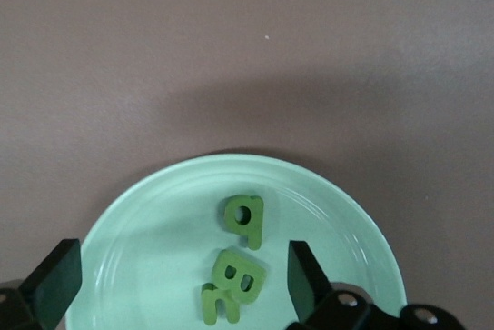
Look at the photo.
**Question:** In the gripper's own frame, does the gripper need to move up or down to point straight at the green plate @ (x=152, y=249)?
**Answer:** Shift down.

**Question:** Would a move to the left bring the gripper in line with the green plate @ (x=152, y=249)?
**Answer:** Yes.

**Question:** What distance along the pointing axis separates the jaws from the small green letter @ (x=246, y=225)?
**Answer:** 5.5 centimetres more.

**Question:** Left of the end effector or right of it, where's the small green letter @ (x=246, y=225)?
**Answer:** Right!

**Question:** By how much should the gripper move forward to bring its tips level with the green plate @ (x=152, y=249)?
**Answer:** Approximately 6.2 centimetres.

